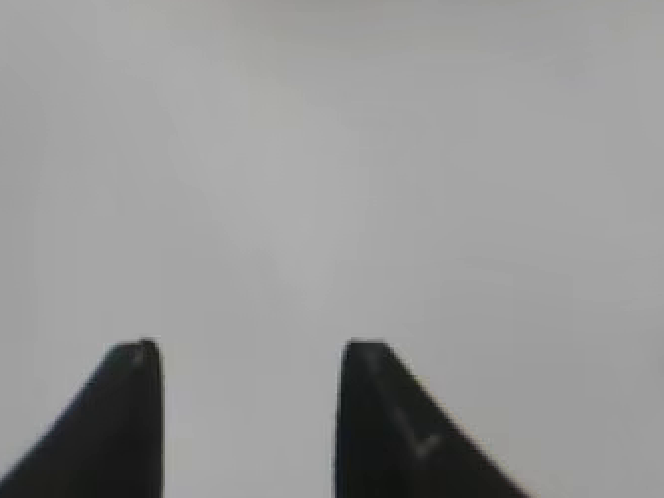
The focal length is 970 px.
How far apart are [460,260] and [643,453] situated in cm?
7.9

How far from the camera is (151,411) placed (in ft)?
0.342

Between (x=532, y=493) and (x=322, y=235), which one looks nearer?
(x=532, y=493)

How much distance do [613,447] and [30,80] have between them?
248 millimetres

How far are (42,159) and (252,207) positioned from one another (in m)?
0.082

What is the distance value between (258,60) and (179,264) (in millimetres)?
102

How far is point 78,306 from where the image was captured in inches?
12.60

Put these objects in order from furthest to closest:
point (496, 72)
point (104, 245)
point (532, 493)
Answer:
point (496, 72), point (104, 245), point (532, 493)

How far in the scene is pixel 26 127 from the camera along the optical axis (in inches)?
14.30

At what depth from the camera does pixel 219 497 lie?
0.940 ft

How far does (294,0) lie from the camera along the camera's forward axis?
1.342ft

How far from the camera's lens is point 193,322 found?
1.043 ft

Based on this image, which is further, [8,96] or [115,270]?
[8,96]

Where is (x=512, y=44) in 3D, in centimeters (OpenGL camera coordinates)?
(7.2, 8.2, -39.7)

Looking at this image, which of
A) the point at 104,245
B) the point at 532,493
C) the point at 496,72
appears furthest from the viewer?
the point at 496,72

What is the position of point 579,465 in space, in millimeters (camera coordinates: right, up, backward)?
(70, -61, -298)

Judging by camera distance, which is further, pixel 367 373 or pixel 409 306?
pixel 409 306

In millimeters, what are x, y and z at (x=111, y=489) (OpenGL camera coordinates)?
(-19, -21, -85)

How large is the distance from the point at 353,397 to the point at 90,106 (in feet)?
0.951

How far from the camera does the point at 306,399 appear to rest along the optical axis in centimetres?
30.5

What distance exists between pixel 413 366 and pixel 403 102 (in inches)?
4.44

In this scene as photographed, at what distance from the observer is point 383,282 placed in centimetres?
33.0

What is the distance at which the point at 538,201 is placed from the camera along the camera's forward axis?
0.352 metres
